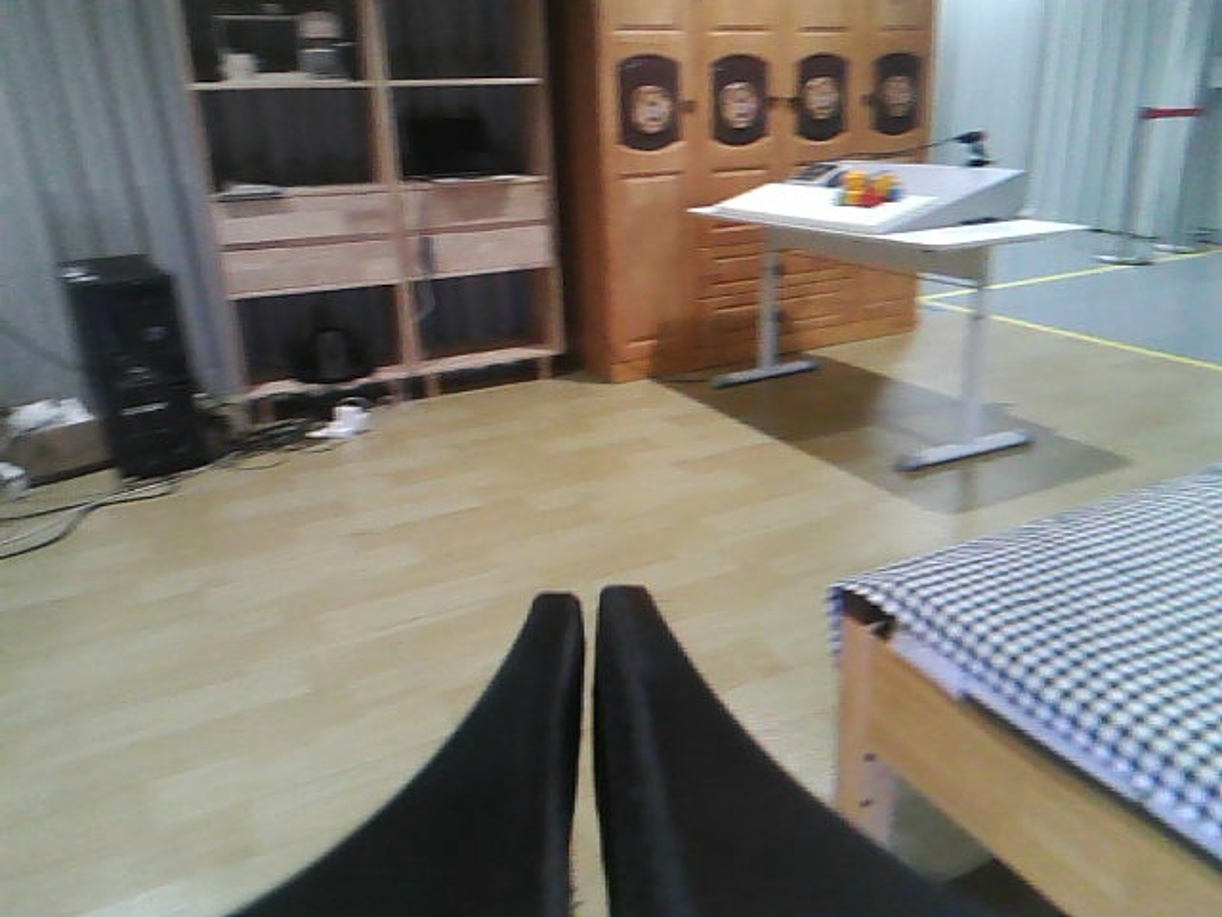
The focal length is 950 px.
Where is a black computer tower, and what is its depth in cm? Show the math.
Pixel: (134, 365)
Edges: (108, 256), (169, 473)
Size in the image = √((169 - 108)² + (473 - 256)²) = 225 px
Actual size ≈ 72.6 cm
Distance from the camera = focal length × actual size / size in the image = 950 × 72.6 / 225 = 306.5 cm
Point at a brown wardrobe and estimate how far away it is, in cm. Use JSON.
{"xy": [764, 155], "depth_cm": 377.4}
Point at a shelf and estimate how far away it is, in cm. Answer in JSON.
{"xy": [384, 188], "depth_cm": 331.2}
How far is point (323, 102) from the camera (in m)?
3.492
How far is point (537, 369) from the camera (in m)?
3.929
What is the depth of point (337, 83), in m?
3.231
